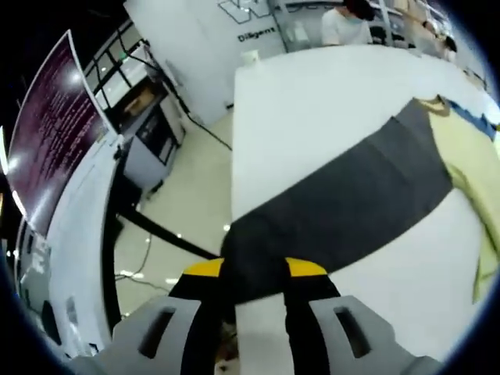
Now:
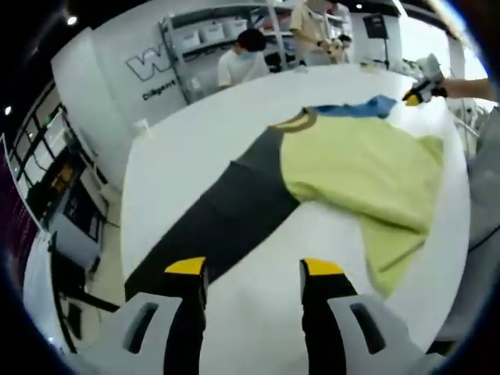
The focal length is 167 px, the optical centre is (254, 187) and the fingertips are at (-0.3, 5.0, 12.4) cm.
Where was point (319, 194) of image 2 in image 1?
[467, 186]
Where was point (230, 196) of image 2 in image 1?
[398, 153]
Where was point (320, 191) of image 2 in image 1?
[469, 184]
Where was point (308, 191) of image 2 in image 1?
[462, 179]
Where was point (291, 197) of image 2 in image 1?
[448, 178]
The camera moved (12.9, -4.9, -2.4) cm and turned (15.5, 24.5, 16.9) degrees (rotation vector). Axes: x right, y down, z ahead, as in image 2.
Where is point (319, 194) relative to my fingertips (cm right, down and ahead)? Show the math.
Match in image 1: (467, 186)
Lens distortion: too large to triangulate
Estimated depth: about 20.7 cm
Right of the camera: about 8.6 cm
Down from the camera: about 0.8 cm
Offset = (right, down, depth) - fingertips = (8.6, 0.8, 20.7) - (-0.3, 5.0, 12.4) = (8.9, -4.2, 8.3) cm
Between the fingers? no
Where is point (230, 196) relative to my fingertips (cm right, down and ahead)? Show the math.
Match in image 1: (398, 153)
Lens distortion: too large to triangulate
Estimated depth: about 25.3 cm
Right of the camera = (x - centre x) * depth / focal length = (230 - 254) * 25.3 / 167 = -3.6 cm
Down from the camera = (y - centre y) * depth / focal length = (196 - 187) * 25.3 / 167 = 1.4 cm
Offset = (right, down, depth) - fingertips = (-3.6, 1.4, 25.3) - (-0.3, 5.0, 12.4) = (-3.3, -3.6, 12.9) cm
Between the fingers? no
